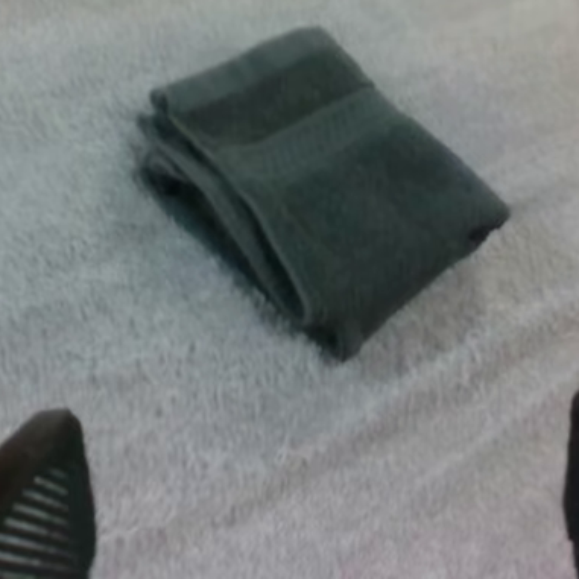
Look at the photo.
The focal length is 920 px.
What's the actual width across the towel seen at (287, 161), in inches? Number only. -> 5.9
